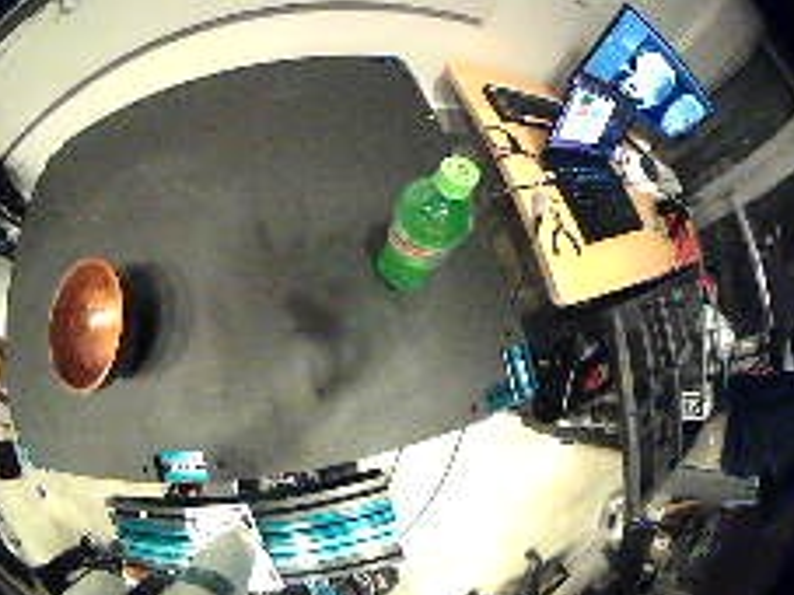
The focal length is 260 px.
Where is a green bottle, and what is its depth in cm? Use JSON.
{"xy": [431, 222], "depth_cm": 21.3}
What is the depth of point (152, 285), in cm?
33.4
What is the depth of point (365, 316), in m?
0.367
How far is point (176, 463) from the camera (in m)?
0.272
